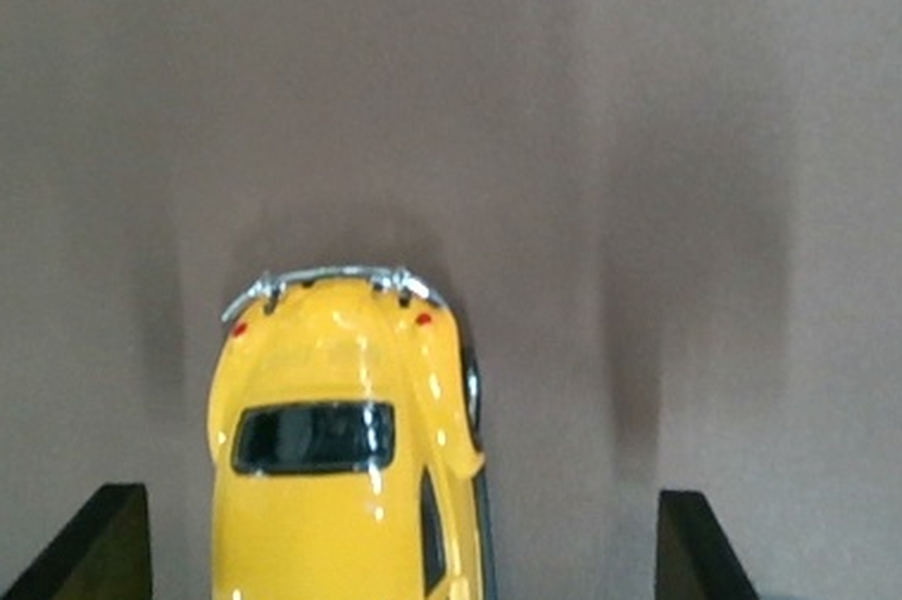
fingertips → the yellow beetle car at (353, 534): 1.0in.
